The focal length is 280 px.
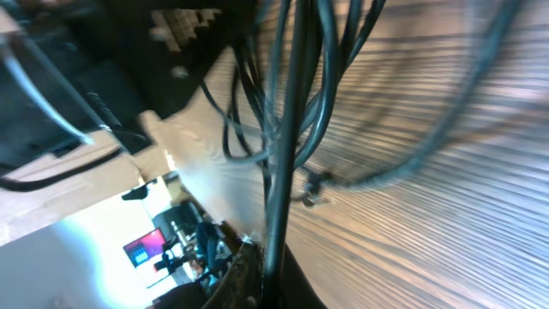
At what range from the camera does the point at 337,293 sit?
0.814 feet

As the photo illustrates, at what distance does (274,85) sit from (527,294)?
0.541 ft

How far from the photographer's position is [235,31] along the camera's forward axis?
162 millimetres

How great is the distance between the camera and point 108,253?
112.73 inches

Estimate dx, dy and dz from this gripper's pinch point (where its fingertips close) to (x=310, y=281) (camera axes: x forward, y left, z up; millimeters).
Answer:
(196, -40, -99)

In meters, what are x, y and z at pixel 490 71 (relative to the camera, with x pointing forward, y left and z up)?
(0.087, -0.069, 0.026)

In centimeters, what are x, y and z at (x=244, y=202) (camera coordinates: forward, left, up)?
(37.7, 3.7, -6.7)

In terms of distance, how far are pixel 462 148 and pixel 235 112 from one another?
0.206 meters

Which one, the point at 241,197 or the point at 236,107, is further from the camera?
the point at 241,197

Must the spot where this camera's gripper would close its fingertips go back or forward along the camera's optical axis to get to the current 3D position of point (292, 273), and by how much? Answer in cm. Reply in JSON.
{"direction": "back", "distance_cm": 2.4}

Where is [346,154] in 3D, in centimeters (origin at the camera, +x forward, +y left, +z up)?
(16.2, -4.3, 0.0)

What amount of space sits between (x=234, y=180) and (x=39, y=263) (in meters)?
3.380

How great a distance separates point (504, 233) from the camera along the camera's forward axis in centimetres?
10.3

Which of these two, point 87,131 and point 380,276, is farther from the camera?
point 380,276

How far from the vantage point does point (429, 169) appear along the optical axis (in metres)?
0.120

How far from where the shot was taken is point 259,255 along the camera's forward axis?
8.1cm

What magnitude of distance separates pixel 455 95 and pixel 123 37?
13.4 centimetres

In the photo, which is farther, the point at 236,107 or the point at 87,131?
the point at 236,107

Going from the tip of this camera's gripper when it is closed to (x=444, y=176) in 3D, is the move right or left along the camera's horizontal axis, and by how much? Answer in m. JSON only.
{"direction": "right", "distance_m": 0.072}

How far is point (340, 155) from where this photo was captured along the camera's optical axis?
0.545 feet

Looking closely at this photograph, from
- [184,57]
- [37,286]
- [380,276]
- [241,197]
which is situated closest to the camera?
[184,57]

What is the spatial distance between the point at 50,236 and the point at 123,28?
11.375 feet

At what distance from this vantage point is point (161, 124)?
29.48 inches

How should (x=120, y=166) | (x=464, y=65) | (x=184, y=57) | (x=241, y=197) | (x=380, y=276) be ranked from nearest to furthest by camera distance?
(x=464, y=65) → (x=184, y=57) → (x=380, y=276) → (x=241, y=197) → (x=120, y=166)

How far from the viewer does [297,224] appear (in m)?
0.262

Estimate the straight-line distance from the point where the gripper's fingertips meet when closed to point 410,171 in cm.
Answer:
7.7

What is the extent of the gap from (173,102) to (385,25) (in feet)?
0.358
